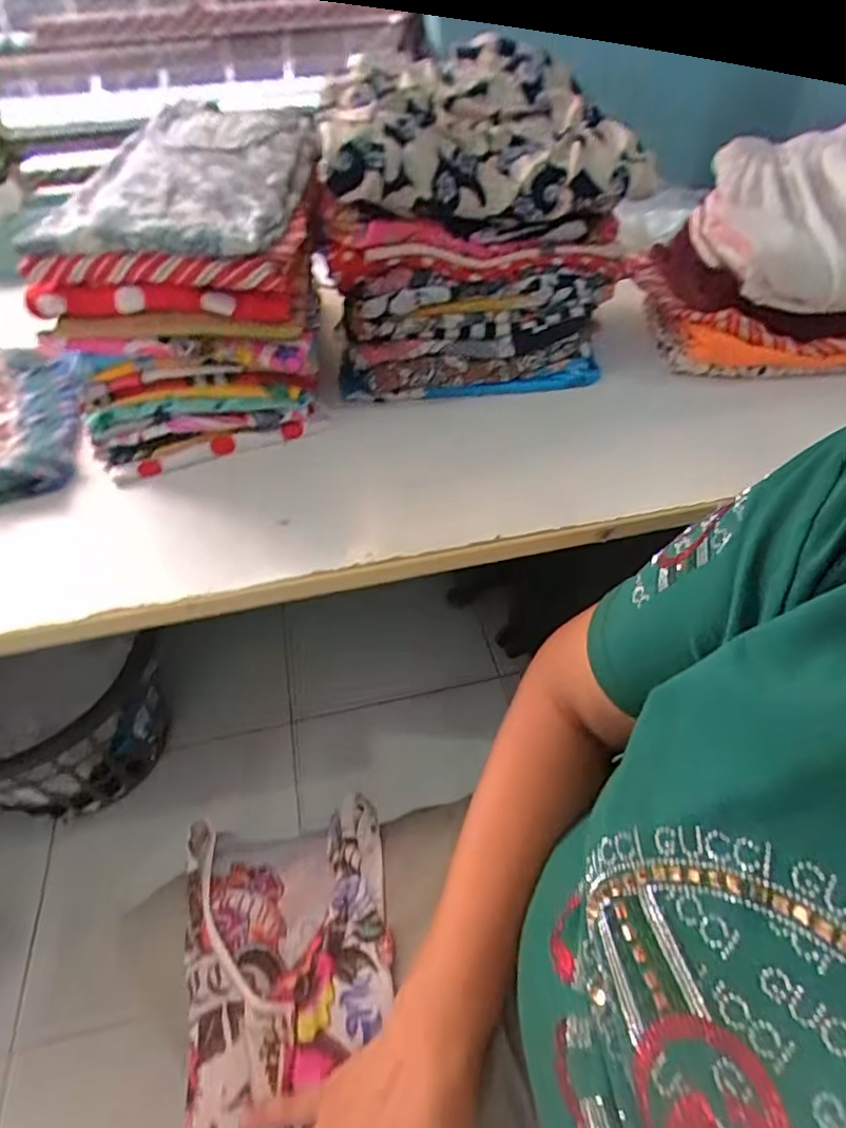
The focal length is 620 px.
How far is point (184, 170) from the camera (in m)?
0.464
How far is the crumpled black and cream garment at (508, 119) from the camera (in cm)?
53.9
